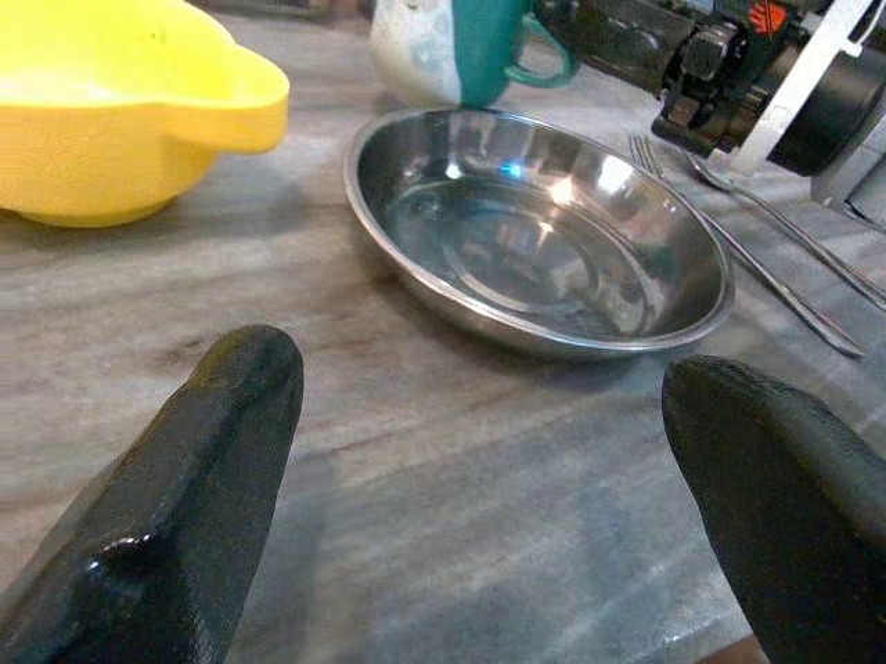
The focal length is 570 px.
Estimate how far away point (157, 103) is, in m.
0.16
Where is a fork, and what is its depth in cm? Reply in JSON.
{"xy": [787, 292], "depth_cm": 29.0}
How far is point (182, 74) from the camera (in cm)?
21.1
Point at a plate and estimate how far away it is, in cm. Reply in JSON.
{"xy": [540, 228], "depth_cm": 26.2}
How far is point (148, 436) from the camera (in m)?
0.07
